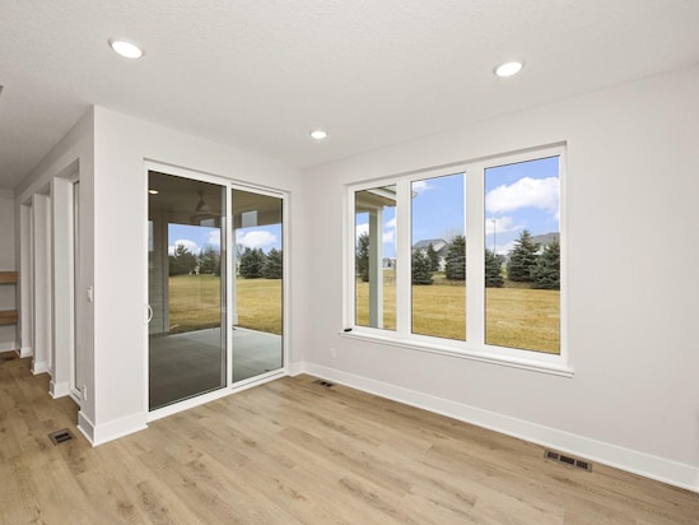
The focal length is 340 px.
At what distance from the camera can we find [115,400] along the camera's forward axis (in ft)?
8.95

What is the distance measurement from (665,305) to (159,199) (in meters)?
4.03

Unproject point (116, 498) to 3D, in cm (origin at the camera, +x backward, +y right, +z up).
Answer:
(-201, -141, -142)

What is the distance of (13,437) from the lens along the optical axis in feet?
8.82

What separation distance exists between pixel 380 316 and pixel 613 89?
2805mm

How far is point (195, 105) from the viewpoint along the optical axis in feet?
8.73

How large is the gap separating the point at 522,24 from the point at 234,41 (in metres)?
1.55

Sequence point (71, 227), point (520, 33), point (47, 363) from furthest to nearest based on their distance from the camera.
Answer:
point (47, 363)
point (71, 227)
point (520, 33)

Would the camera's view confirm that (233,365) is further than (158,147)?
Yes

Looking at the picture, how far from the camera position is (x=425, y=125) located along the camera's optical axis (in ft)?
10.2

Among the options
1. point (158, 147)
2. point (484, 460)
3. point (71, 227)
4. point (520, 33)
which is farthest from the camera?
point (71, 227)

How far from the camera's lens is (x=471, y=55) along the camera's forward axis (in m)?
2.07

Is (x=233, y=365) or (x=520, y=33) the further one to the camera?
(x=233, y=365)

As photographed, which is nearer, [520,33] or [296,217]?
[520,33]

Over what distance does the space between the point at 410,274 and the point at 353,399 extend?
1447 millimetres

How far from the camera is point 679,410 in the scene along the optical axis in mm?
2238

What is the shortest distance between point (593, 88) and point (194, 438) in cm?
401

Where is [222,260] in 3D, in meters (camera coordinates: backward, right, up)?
(-3.63, -1.38, 0.02)

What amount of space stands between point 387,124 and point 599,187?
1714mm

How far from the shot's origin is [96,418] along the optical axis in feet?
8.57

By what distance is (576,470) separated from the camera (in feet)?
7.77

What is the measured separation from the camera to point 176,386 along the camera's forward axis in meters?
3.27

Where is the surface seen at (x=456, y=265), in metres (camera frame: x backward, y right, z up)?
(-3.32, 1.03, -0.03)
